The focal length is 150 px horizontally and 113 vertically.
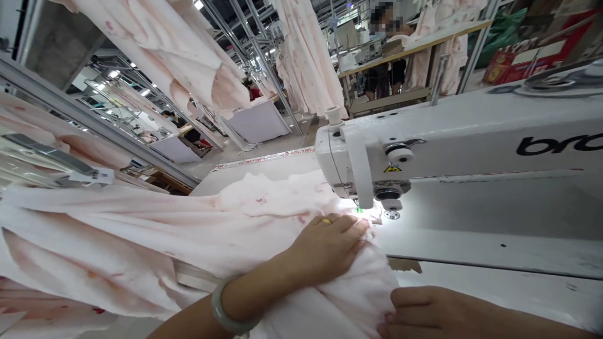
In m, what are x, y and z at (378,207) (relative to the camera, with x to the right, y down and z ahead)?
(0.139, 0.092, 0.305)

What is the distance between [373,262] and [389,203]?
0.428ft

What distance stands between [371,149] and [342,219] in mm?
164

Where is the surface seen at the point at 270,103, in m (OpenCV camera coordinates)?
(-0.447, -1.224, 2.066)

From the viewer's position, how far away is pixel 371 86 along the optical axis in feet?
7.345

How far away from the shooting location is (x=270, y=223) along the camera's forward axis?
322mm

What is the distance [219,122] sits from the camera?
2328mm

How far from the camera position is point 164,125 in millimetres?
2468

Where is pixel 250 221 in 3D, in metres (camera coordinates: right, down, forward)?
(-0.112, 0.150, 0.316)

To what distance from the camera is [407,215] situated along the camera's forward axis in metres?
0.280

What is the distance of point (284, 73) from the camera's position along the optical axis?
2177 mm

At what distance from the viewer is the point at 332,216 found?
257 millimetres

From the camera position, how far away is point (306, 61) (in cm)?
98.4

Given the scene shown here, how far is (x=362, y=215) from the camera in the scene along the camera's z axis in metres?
0.291
